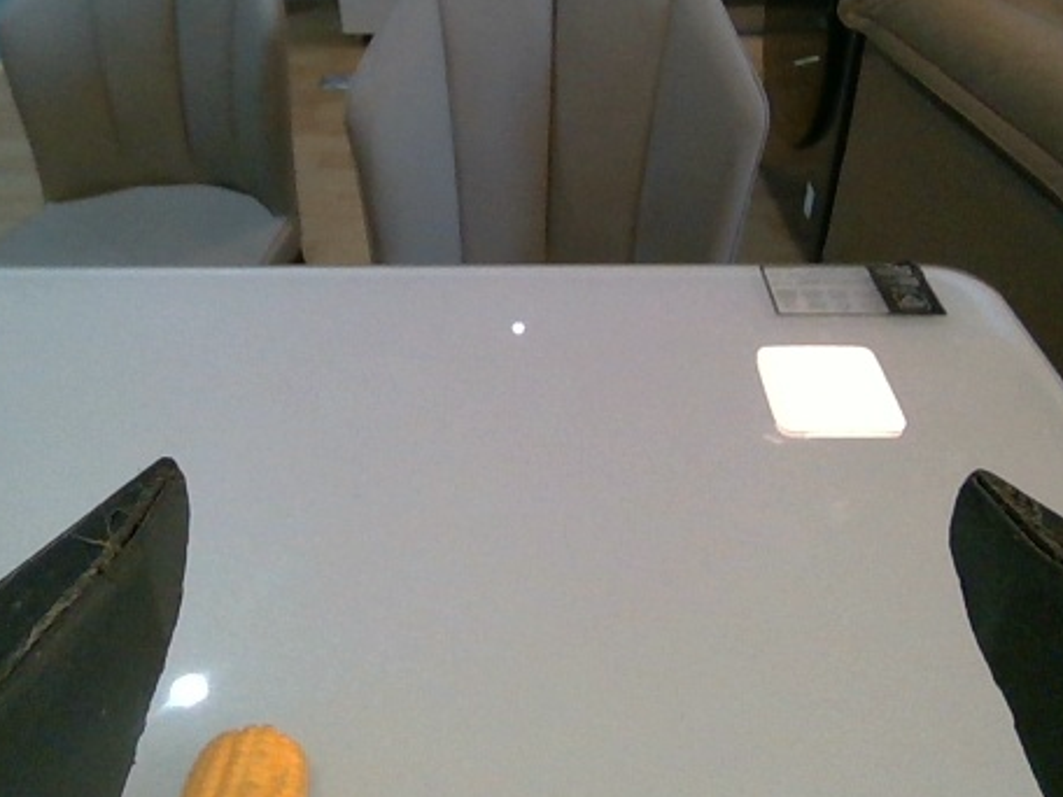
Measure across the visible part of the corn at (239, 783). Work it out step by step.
Actual size: about 4.9 cm
Edge pixels: (187, 783), (306, 783)
Size in pixels = 306 - 187 = 119 px
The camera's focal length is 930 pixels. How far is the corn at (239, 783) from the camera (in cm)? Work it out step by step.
Distance = focal length * actual size / size in pixels = 930 * 4.9 / 119 = 38.3 cm
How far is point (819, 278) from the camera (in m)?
0.804
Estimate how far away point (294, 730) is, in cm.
44.2
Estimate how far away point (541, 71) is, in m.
1.054
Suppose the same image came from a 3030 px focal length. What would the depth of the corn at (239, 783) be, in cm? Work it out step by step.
Distance = focal length * actual size / size in pixels = 3030 * 4.9 / 119 = 124.8 cm
